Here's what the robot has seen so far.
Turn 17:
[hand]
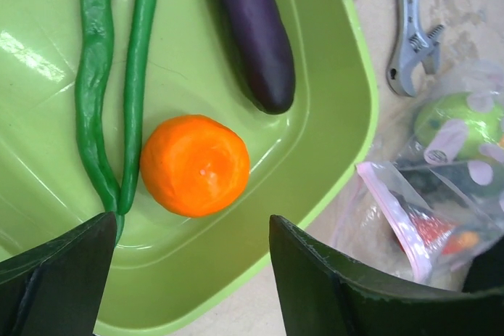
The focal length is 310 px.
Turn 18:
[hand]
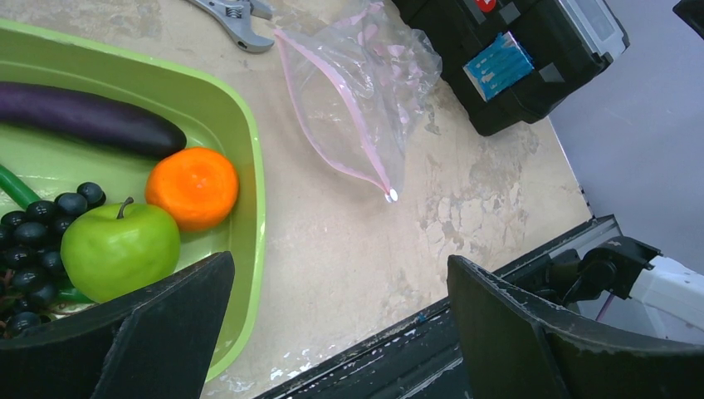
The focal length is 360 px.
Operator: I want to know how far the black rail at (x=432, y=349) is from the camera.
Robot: About 45.8 cm
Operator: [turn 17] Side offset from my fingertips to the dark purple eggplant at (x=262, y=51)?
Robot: Right: 5.0 cm
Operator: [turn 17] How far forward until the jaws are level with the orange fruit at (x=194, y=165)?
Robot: About 6.4 cm
